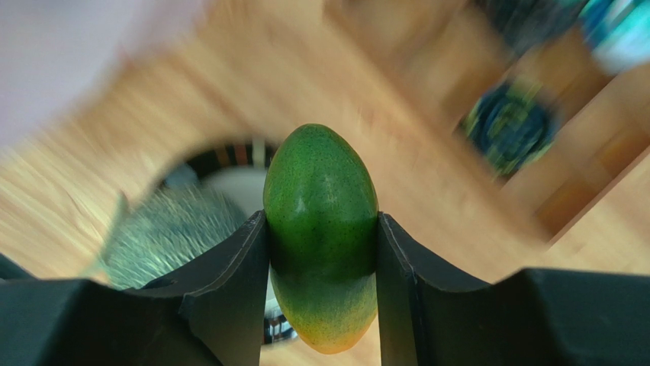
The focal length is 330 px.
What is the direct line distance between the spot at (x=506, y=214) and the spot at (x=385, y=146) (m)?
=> around 0.155 m
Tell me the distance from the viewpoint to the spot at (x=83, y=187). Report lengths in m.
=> around 0.339 m
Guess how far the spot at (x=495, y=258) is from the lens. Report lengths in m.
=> around 0.400 m
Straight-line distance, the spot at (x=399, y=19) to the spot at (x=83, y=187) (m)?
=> around 0.377 m
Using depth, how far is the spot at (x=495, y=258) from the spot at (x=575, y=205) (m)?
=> around 0.104 m
